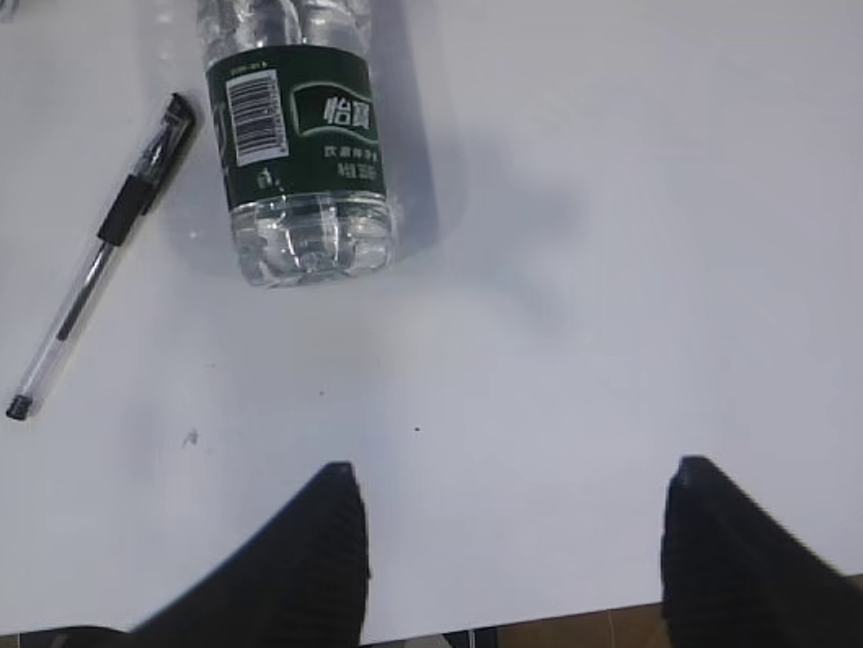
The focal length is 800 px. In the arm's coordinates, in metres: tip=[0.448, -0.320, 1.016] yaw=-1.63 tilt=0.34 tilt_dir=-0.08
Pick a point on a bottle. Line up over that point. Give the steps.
Bottle: pixel (299, 118)
Spot straight below the gripper: (496, 329)
Error right in the image: about -0.071 m
Error up in the image: about 0.082 m
Image right, in the arm's axes = (cos(yaw), sin(yaw)) = (cos(-1.63), sin(-1.63)) = (-0.059, -0.998)
Image up, in the arm's axes = (-sin(yaw), cos(yaw)) = (0.998, -0.059)
Move = error right * image right + error up * image up = -0.071 * (-0.059, -0.998) + 0.082 * (0.998, -0.059) = (0.086, 0.066) m
Goal = tip + move = (0.448, -0.320) + (0.086, 0.066) = (0.534, -0.254) m
Length of the move = sqrt(0.086^2 + 0.066^2) = 0.108 m
Lined up before moving (within 0.02 m)? 0.108 >= 0.02, so no
